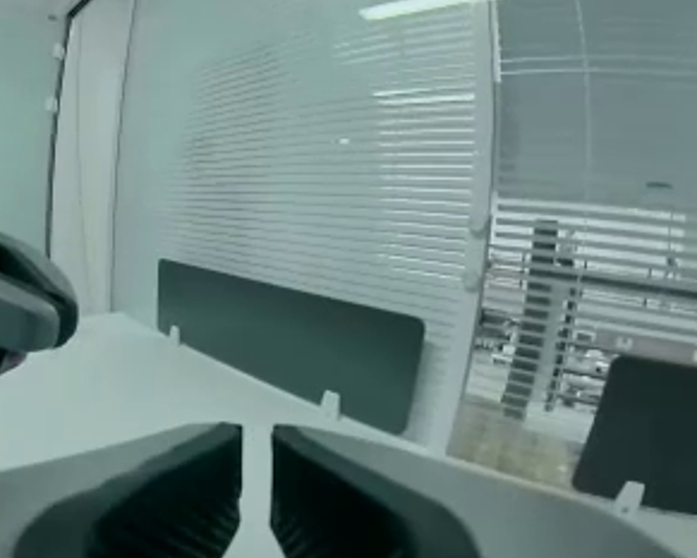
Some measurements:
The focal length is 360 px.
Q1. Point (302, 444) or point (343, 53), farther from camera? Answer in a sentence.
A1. Ranking point (302, 444) and point (343, 53) by depth, the farther comes out as point (343, 53).

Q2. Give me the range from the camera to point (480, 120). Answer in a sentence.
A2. Measured from the camera, point (480, 120) is 58.4 cm away.

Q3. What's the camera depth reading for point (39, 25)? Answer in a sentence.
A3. The distance from the camera to point (39, 25) is 131.3 cm.

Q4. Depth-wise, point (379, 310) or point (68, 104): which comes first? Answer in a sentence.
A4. Of point (379, 310) and point (68, 104), the one in front from the camera's view is point (379, 310).

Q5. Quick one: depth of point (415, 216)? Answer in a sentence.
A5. From the look of it, point (415, 216) is 65.3 cm from the camera.

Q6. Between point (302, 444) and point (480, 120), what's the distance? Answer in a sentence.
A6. The vector from point (302, 444) to point (480, 120) has a length of 62.4 cm.

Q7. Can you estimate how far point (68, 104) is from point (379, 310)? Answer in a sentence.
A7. The real-world distance between point (379, 310) and point (68, 104) is approximately 186.8 cm.

